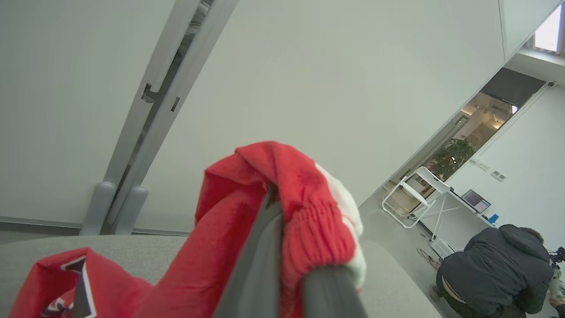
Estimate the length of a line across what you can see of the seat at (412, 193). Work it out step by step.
Physical size ≈ 56.2 cm
Endpoints: (400, 182), (428, 209)
Apparent size = √((428 - 400)² + (209 - 182)²) = 39 px
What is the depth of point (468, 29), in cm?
64.8
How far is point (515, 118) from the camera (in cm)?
287.0
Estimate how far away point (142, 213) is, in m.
0.59
